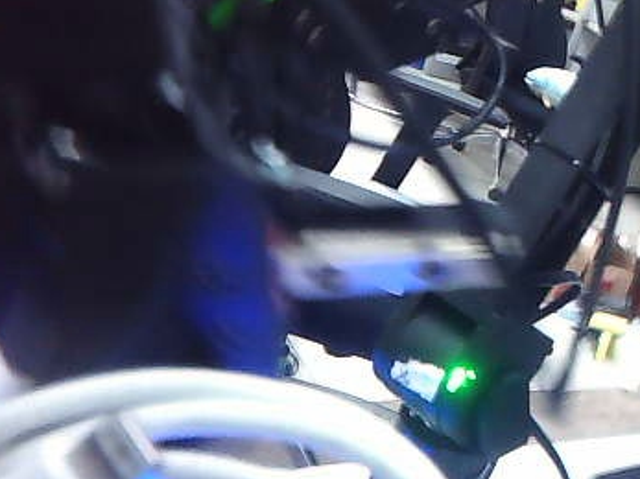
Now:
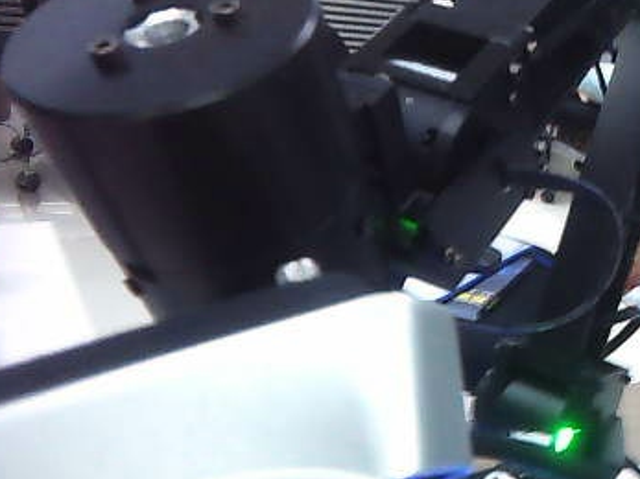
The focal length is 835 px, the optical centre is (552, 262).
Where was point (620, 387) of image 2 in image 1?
[536, 353]
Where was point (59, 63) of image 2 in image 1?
moved
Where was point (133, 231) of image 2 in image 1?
moved
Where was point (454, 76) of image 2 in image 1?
moved
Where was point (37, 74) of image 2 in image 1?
moved
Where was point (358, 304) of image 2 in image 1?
moved
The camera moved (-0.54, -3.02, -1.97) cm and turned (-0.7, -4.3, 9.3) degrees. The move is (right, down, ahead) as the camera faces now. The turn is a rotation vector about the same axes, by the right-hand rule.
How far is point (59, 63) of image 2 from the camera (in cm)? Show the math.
Same point in image 1: it moved, so can't triangulate
Depth by eye ≈ 15.5 cm
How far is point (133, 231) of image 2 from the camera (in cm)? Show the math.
Same point in image 1: it moved, so can't triangulate
Depth by eye ≈ 16.8 cm
